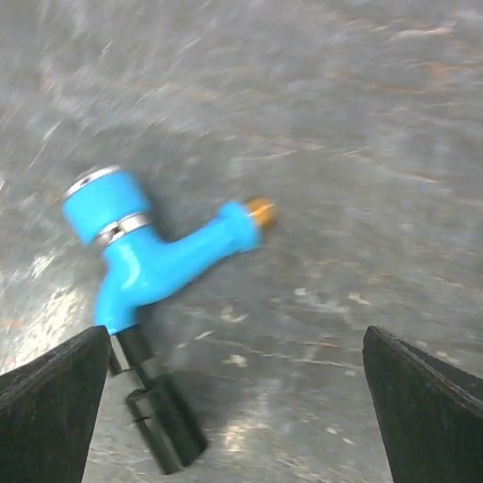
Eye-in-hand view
(1) Is the faucet at (105, 206) to your left, gripper-wise? True or false?
Solution: true
(2) How far away does the faucet at (105, 206) sit from the point where this was shot? In centimetres, please.
Solution: about 21.0 centimeters
